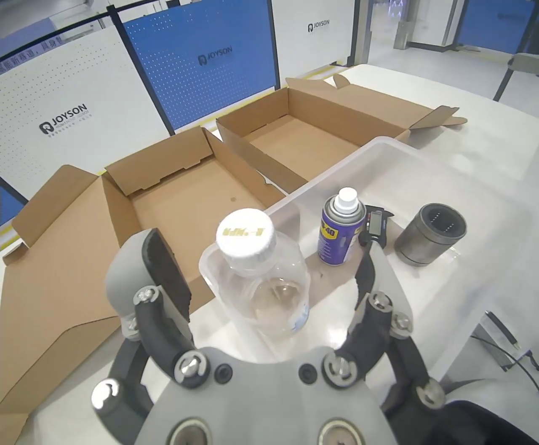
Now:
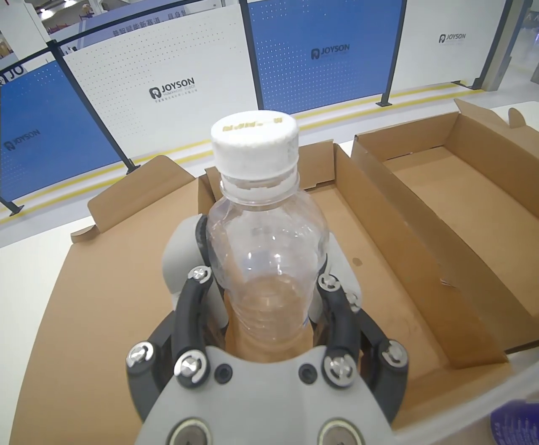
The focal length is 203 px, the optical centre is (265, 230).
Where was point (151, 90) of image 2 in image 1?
[42, 126]
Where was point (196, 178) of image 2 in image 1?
[99, 176]
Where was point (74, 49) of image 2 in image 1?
out of view
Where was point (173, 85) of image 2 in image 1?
[64, 115]
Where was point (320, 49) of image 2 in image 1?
[205, 55]
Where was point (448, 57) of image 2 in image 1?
[319, 43]
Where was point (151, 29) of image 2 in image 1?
[27, 65]
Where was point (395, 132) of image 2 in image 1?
[245, 111]
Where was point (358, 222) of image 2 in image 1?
[232, 177]
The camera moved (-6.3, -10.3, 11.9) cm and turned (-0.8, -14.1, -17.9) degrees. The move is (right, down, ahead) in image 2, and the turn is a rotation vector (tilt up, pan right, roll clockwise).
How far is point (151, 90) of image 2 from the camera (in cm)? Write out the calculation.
Same point in image 1: (42, 126)
Lens distortion: too large to triangulate
Depth ≈ 171.2 cm
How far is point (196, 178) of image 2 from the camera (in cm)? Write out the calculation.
Same point in image 1: (99, 176)
Lens distortion: too large to triangulate
Depth ≈ 30.0 cm
